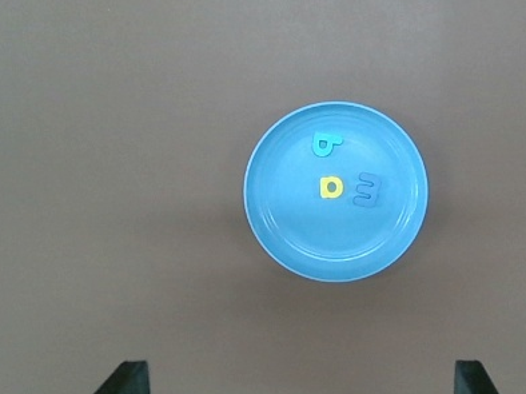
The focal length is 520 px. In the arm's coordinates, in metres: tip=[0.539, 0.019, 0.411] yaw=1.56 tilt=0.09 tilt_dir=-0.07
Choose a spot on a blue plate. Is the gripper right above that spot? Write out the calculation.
Blue plate: at (337, 176)
Where the gripper would land: (329, 166)
Offset right in the image ≈ 0.009 m
Offset up in the image ≈ -0.012 m
Image right, in the arm's axes = (cos(yaw), sin(yaw)) = (cos(1.56), sin(1.56)) = (0.011, 1.000)
Image up, in the arm's axes = (-sin(yaw), cos(yaw)) = (-1.000, 0.011)
Move = offset right × image right + offset up × image up = 0.009 × (0.011, 1.000) + (-0.012) × (-1.000, 0.011) = (0.012, 0.009) m
Goal = tip + move = (0.539, 0.019) + (0.012, 0.009) = (0.551, 0.028) m
Length of the move = √(0.012² + 0.009²) = 0.015 m
Lined up (within 0.02 m)? 0.015 < 0.02, so yes
